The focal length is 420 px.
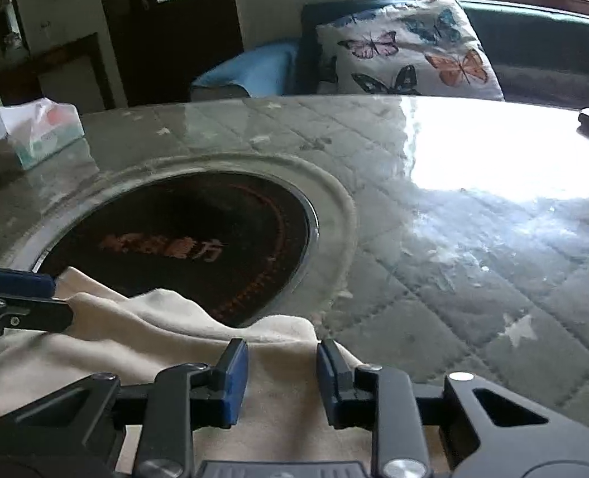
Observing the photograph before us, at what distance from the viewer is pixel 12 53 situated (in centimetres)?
218.9

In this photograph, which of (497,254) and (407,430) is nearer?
(407,430)

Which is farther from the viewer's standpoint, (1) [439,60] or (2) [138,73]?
(2) [138,73]

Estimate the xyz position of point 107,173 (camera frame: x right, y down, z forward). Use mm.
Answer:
(-208, -75, 427)

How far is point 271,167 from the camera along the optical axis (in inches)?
14.89

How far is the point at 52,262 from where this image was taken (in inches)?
11.97

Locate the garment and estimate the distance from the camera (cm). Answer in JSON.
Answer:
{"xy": [148, 314], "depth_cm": 19.1}

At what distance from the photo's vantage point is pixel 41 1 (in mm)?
2033

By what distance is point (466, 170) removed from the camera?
1.091 ft

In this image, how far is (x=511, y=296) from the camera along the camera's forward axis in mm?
211

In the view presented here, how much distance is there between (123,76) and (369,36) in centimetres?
159.6

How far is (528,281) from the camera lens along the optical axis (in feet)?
0.71

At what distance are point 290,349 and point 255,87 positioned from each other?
4.132 feet

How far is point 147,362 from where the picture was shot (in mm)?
170

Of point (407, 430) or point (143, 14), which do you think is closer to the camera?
point (407, 430)

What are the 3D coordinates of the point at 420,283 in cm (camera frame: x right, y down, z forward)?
(7.3, 2.5, 23.1)

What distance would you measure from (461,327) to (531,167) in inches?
8.37

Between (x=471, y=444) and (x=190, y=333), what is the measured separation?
140 mm
